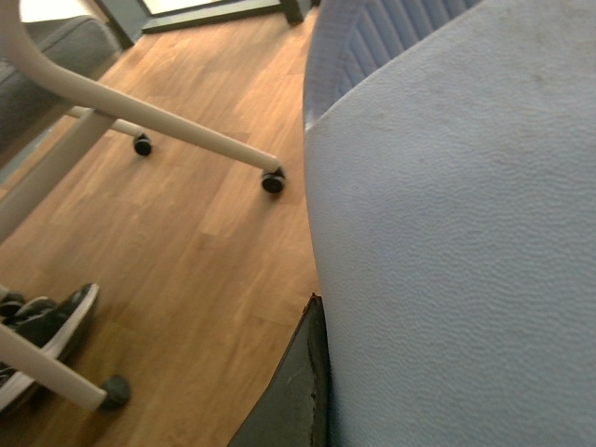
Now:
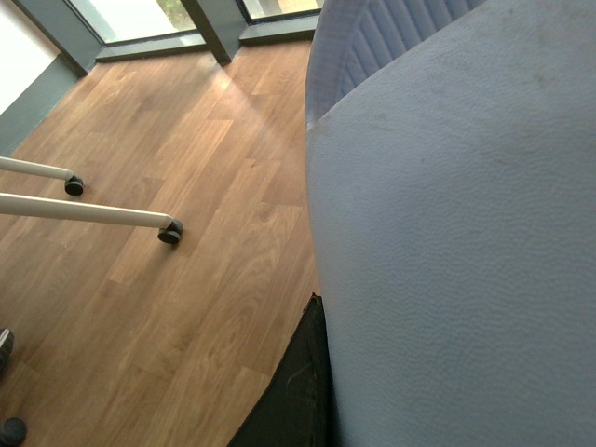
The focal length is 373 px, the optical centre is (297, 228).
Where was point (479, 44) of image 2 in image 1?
moved
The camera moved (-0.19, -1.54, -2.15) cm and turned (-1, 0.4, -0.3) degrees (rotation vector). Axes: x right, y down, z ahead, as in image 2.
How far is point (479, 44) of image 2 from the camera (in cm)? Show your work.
Same point in image 1: it moved, so can't triangulate
Depth ≈ 6.3 cm
